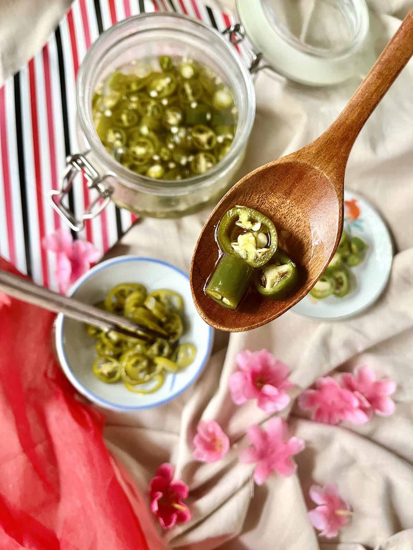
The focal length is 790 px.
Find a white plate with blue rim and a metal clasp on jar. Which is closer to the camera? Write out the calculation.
White plate with blue rim: pixel (84, 345), depth ≈ 51.7 cm
Metal clasp on jar: pixel (92, 184), depth ≈ 46.8 cm
Depths: 46.8 < 51.7
Answer: metal clasp on jar
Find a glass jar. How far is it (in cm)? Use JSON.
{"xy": [112, 171], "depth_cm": 45.6}
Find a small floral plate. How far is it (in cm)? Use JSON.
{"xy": [360, 274], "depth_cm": 52.3}
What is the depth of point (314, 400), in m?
0.524
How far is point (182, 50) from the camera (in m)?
0.508
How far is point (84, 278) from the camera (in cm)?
49.9
